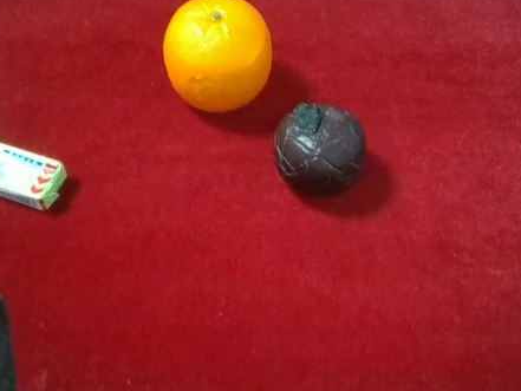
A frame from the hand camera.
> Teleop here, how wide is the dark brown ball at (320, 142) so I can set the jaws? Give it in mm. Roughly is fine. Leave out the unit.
55
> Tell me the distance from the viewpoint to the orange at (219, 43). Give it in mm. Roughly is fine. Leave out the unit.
455
